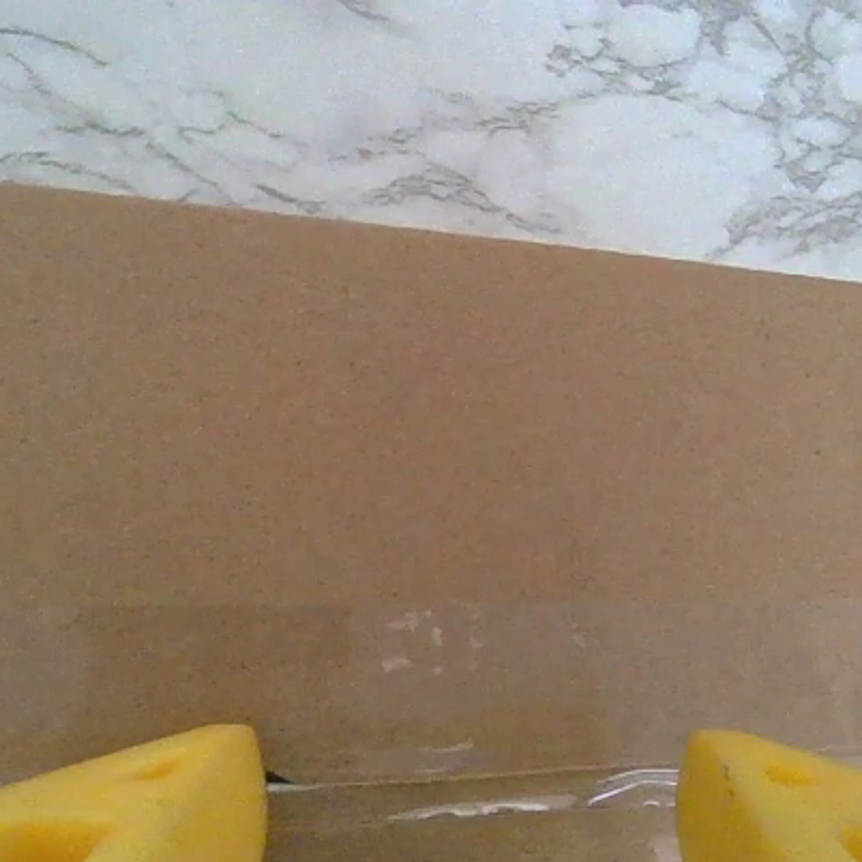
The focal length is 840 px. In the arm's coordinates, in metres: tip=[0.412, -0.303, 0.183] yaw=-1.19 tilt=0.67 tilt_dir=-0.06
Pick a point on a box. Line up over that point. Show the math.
Box: at (472, 515)
Where the gripper would land: (467, 769)
Error right in the picture ≈ 0.000 m
Error up in the picture ≈ 0.029 m
Picture right, in the arm's axes = (cos(yaw), sin(yaw)) = (cos(-1.19), sin(-1.19)) = (0.372, -0.928)
Picture up, in the arm's axes = (-sin(yaw), cos(yaw)) = (0.928, 0.372)
Move = error right * picture right + error up * picture up = 0.000 * (0.372, -0.928) + 0.029 * (0.928, 0.372) = (0.027, 0.011) m
Goal = tip + move = (0.412, -0.303) + (0.027, 0.011) = (0.439, -0.292) m
Length of the move = sqrt(0.027^2 + 0.011^2) = 0.029 m
Lined up already (within 0.02 m)? 0.029 >= 0.02, so no
